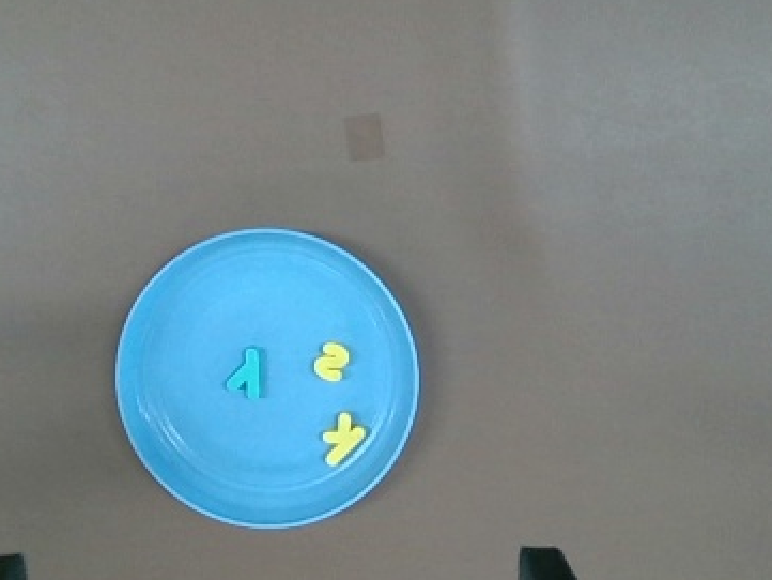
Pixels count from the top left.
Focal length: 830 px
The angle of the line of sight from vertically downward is 7 deg.
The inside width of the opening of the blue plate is 18.8 centimeters.
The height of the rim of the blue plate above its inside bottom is 1.7 centimeters.
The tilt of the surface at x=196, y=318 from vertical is 81 deg.
